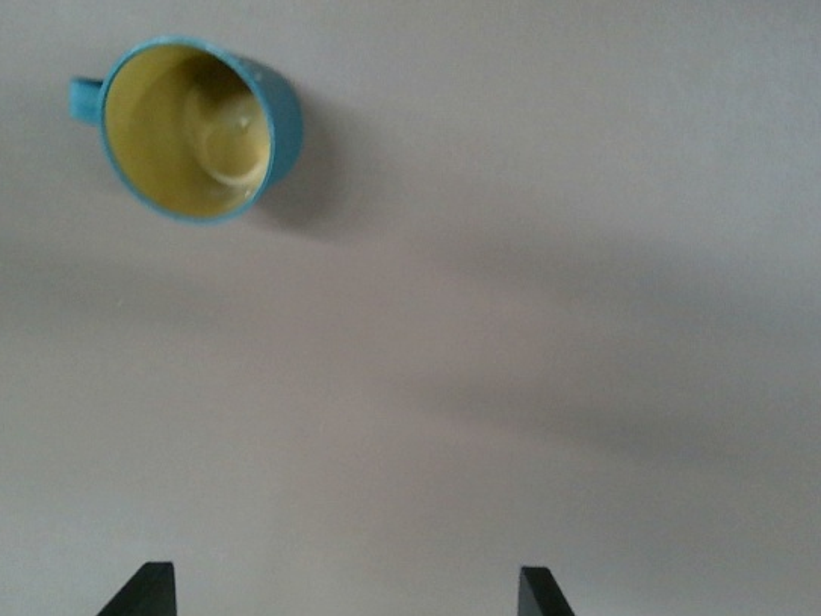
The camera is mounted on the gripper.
> Suppose the picture is rotated 360 degrees. Which side of the gripper would the handle then be on, left or right?
Left
> Which word, left or right, makes 'the handle is not to the ___ of the gripper' true from the camera's view?
Right
